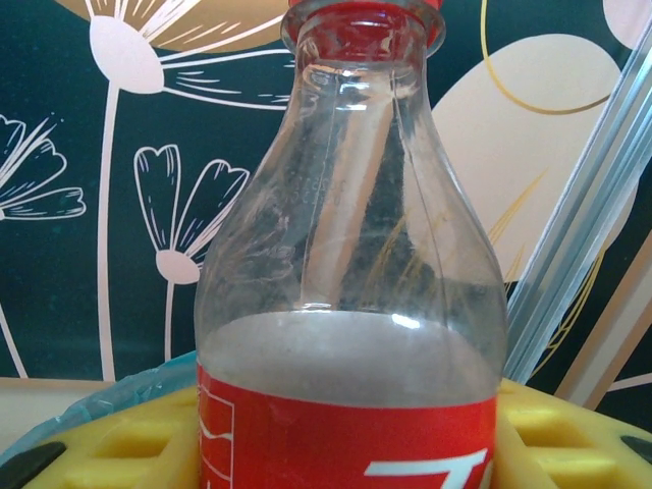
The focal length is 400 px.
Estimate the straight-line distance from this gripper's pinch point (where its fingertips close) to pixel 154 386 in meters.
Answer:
0.123

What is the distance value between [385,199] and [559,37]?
15.42 inches

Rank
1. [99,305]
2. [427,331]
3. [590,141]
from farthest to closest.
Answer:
[590,141] → [99,305] → [427,331]

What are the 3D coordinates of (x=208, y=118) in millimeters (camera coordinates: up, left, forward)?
(102, 92, 314)

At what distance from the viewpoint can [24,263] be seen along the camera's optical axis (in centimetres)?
32.8

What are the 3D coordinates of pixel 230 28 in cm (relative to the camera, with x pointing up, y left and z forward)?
(16.1, 6.9, 29.2)

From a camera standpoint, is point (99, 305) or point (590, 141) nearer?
point (99, 305)

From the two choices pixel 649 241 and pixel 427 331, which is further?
pixel 649 241

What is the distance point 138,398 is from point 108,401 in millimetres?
12

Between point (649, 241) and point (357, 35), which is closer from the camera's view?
point (357, 35)

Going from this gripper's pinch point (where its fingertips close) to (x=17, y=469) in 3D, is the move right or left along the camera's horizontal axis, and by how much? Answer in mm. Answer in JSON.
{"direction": "left", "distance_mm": 47}

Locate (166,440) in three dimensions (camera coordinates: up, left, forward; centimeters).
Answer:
(-3.2, 2.6, 6.6)

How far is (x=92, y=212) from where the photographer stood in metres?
0.323

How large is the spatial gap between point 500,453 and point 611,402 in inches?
16.74

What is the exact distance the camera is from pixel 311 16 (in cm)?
7.7

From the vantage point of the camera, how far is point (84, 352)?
0.373m

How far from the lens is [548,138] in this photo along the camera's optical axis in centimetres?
39.1

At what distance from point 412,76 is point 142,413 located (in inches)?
3.12

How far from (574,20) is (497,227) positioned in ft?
0.640

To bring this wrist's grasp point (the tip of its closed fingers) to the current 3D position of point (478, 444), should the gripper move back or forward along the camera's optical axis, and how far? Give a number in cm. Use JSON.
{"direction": "back", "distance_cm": 3.6}

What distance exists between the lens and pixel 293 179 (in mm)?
69

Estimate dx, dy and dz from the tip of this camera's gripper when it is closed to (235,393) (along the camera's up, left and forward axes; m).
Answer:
(0.014, 0.015, -0.036)

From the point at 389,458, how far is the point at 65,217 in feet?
1.145

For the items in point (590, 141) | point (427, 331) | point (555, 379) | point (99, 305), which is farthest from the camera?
point (555, 379)

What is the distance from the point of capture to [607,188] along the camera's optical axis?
1.299 feet

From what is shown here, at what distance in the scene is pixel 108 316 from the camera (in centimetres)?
36.4

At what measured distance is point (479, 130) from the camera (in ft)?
1.218
